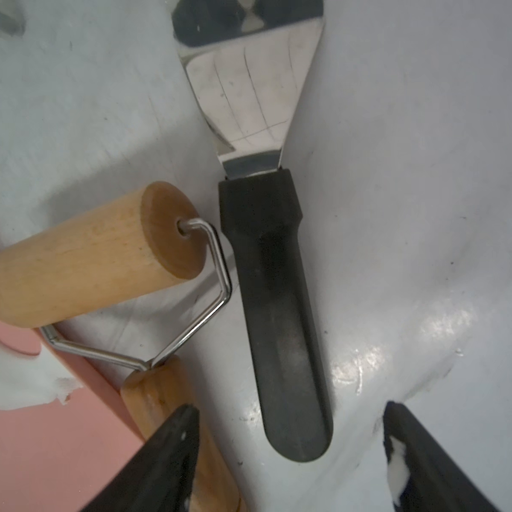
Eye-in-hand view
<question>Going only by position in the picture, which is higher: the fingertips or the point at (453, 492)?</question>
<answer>In the picture, the fingertips appear higher than the point at (453, 492).</answer>
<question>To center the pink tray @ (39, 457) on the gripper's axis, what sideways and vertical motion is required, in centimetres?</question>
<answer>It's 18.1 cm left and 12.3 cm down.</answer>
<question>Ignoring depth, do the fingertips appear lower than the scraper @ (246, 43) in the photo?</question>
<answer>Yes.</answer>
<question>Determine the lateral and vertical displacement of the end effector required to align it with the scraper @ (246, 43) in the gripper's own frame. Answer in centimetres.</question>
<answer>The gripper should go 1.9 cm left and 10.7 cm up.</answer>
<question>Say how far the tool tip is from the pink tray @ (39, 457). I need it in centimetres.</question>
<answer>My estimate: 22.6 cm.</answer>
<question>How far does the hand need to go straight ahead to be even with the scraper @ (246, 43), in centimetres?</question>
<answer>About 7.2 cm, forward only.</answer>
